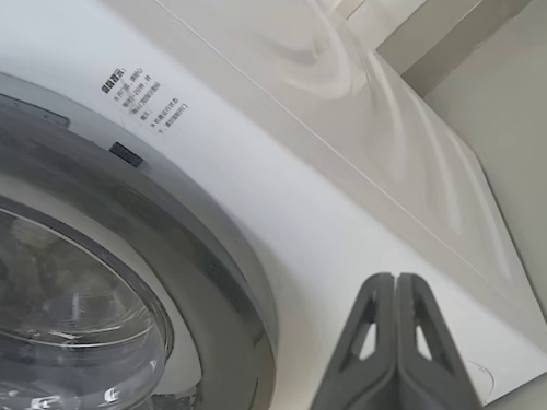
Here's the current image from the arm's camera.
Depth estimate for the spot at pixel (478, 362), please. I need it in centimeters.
49cm or so.
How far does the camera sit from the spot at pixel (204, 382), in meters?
Depth: 0.46m.
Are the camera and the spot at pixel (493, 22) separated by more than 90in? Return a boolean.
False
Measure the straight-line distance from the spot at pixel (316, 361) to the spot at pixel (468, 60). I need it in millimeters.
Around 780mm, point to point.
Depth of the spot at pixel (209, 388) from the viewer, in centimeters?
Roughly 46cm.
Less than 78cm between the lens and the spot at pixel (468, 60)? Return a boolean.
False
